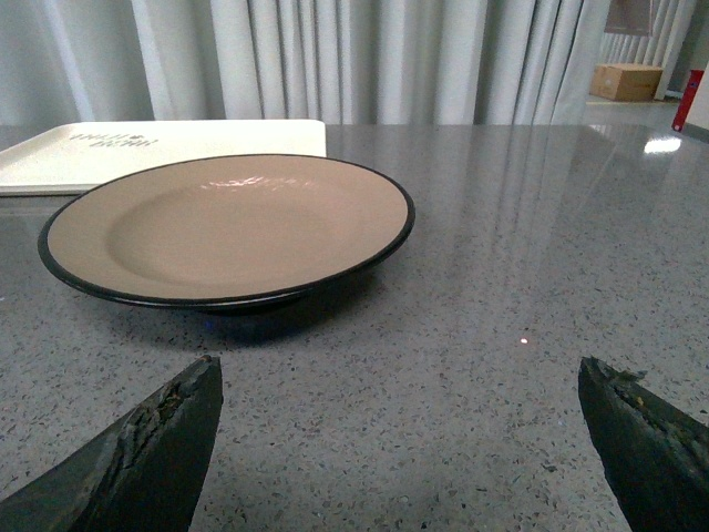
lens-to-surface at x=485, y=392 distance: 209 millimeters
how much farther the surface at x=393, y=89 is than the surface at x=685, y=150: 113 millimeters
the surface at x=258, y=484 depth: 168 millimeters
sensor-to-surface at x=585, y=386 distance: 99 millimeters
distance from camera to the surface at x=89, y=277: 215 millimeters
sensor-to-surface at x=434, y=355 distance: 232 millimeters
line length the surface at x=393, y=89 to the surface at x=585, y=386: 664 millimeters
